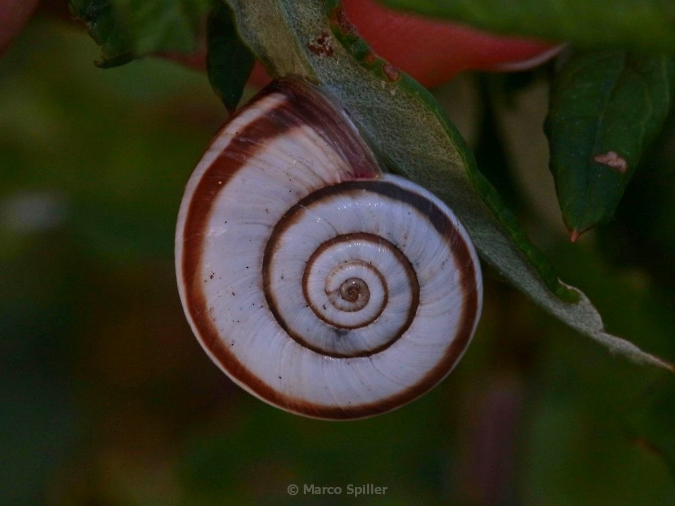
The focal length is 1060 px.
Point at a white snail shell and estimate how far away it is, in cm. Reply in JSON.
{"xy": [321, 263], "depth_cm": 5.2}
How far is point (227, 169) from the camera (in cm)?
5.1
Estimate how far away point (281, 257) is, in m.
0.051
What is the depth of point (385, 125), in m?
0.051
